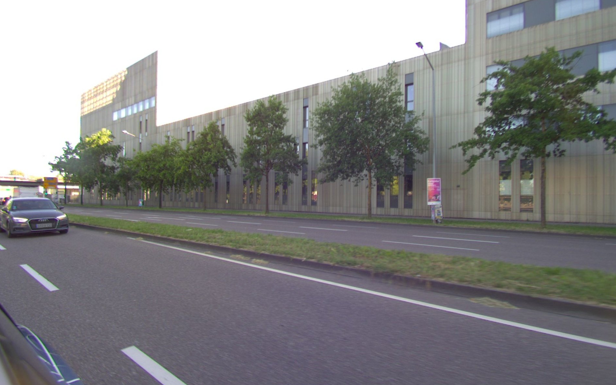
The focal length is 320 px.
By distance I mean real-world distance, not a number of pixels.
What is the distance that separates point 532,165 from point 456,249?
18230 mm

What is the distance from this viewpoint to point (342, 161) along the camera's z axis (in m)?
22.8

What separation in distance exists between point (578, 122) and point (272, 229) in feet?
49.1

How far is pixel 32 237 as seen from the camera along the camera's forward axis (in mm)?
11434

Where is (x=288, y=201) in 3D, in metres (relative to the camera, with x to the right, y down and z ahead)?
(-2.27, 1.00, 36.71)

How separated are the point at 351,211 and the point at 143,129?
46.6 metres

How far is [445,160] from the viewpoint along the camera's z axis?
26155mm

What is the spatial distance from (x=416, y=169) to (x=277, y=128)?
554 inches

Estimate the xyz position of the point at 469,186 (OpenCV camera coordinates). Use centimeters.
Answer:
(1239, -48, 2504)

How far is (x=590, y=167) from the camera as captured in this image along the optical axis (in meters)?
20.7

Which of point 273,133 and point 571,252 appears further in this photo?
point 273,133

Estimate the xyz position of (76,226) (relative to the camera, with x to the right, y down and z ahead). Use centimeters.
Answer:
(-1078, 154, 1499)

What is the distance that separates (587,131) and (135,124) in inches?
2604

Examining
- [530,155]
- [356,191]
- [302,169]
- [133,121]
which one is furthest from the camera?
[133,121]

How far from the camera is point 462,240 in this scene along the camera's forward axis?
454 inches

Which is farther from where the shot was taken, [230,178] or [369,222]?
[230,178]

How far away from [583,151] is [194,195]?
4460cm

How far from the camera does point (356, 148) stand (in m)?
23.0

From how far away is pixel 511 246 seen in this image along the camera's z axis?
1010 centimetres

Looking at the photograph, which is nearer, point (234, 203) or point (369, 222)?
point (369, 222)

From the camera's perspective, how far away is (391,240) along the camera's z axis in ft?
35.7

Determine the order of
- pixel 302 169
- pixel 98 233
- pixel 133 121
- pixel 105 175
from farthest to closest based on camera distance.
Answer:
pixel 133 121, pixel 105 175, pixel 302 169, pixel 98 233

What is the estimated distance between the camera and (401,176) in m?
28.4
